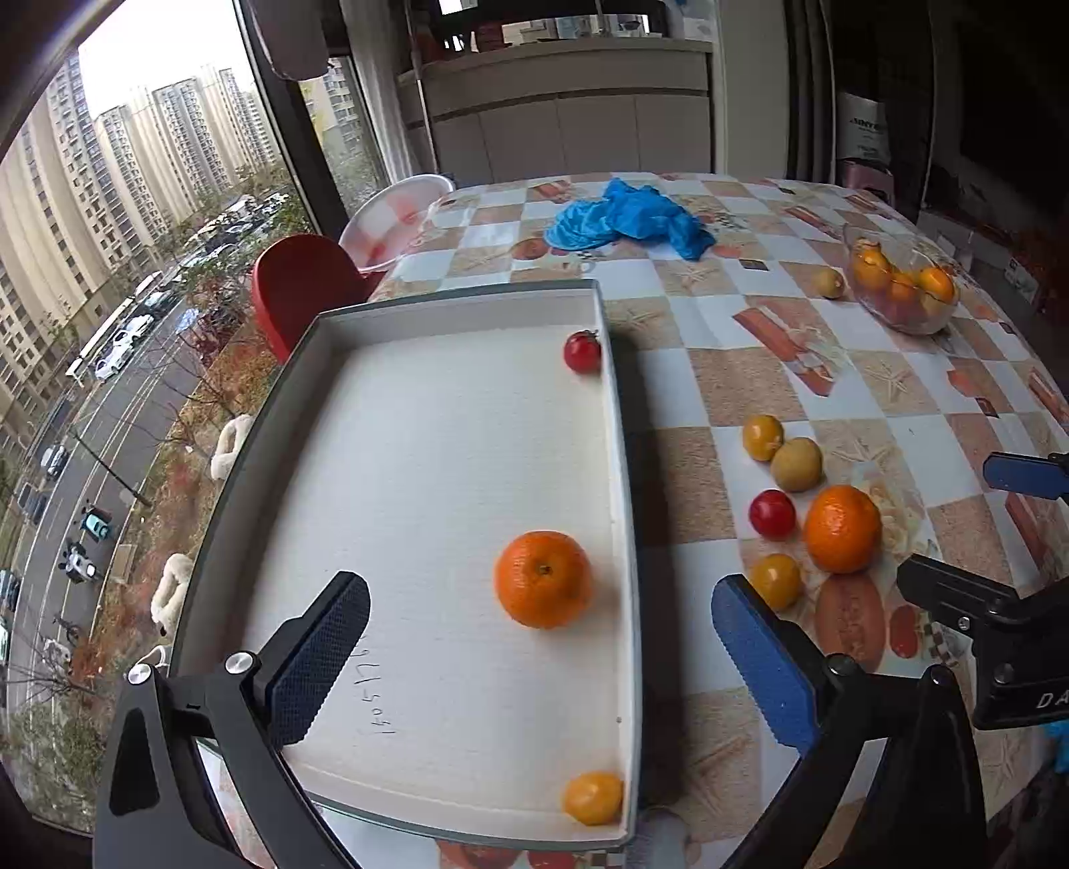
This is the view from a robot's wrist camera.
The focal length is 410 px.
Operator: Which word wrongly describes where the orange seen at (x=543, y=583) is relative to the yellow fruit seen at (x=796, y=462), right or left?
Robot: right
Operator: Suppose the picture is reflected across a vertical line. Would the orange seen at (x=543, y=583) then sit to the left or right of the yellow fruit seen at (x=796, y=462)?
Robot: right
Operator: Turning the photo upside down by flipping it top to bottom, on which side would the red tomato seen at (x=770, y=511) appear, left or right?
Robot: right
